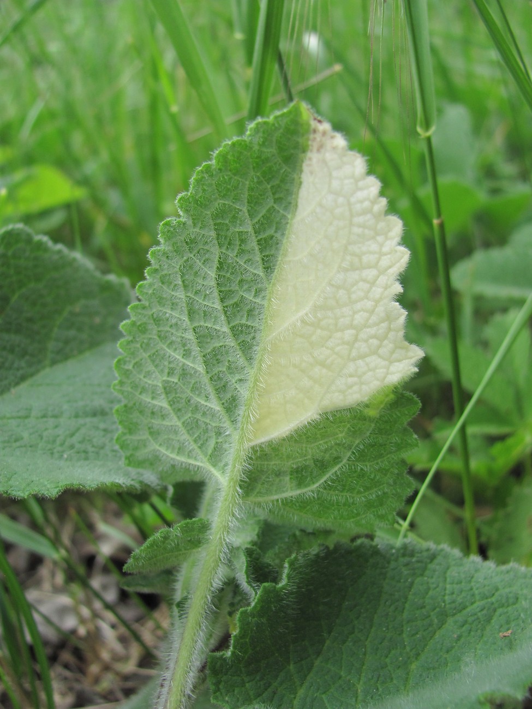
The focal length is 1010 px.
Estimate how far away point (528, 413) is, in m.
0.249
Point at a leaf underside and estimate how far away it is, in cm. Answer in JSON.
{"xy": [274, 333], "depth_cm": 19.0}
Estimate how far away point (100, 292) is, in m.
0.241
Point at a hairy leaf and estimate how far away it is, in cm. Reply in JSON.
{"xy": [169, 546], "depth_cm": 18.6}
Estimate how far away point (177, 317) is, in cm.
19.2
